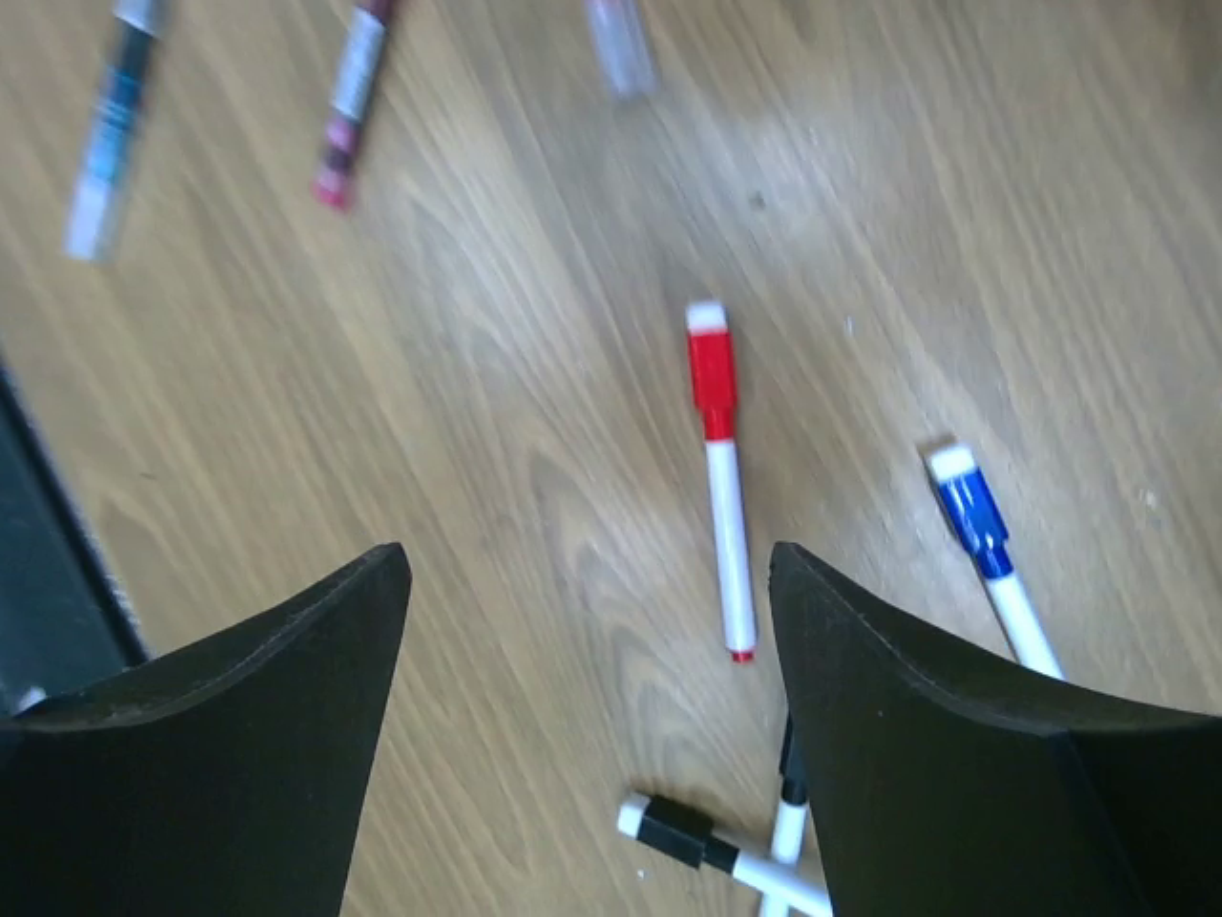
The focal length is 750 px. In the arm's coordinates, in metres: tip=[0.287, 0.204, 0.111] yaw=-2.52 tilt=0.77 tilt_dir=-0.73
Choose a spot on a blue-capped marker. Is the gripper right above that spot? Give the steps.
Blue-capped marker: at (974, 514)
Spot straight below the gripper: (656, 486)
Gap right in the picture ≈ 0.093 m
Gap up in the picture ≈ -0.004 m
Picture right, in the arm's axes = (cos(yaw), sin(yaw)) = (cos(-2.52), sin(-2.52)) = (-0.813, -0.582)
Picture up, in the arm's axes = (-sin(yaw), cos(yaw)) = (0.582, -0.813)
Move = gap right * picture right + gap up * picture up = 0.093 * (-0.813, -0.582) + (-0.004) * (0.582, -0.813) = (-0.078, -0.051) m
New position = tip + move = (0.287, 0.204) + (-0.078, -0.051) = (0.209, 0.153) m
Length of the move = sqrt((-0.078)^2 + (-0.051)^2) = 0.093 m
Lined up (within 0.02 m)? 0.093 >= 0.02, so no
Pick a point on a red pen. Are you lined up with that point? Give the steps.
Red pen: at (367, 37)
Spot straight below the gripper: (656, 486)
Gap right in the picture ≈ -0.089 m
Gap up in the picture ≈ 0.141 m
Picture right, in the arm's axes = (cos(yaw), sin(yaw)) = (cos(-2.52), sin(-2.52)) = (-0.813, -0.582)
Picture up, in the arm's axes = (-sin(yaw), cos(yaw)) = (0.582, -0.813)
Move = gap right * picture right + gap up * picture up = -0.089 * (-0.813, -0.582) + 0.141 * (0.582, -0.813) = (0.154, -0.063) m
New position = tip + move = (0.287, 0.204) + (0.154, -0.063) = (0.441, 0.141) m
Length of the move = sqrt(0.154^2 + (-0.063)^2) = 0.166 m
Lined up (within 0.02 m)? 0.166 >= 0.02, so no
